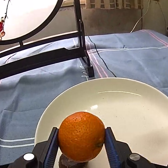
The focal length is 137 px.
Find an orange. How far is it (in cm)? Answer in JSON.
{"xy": [81, 136], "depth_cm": 10.2}
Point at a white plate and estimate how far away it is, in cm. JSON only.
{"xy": [139, 111], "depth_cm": 25.2}
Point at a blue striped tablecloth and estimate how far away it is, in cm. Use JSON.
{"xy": [150, 56], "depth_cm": 42.2}
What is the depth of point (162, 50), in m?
0.442
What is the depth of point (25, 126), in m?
0.262
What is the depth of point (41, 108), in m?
0.297
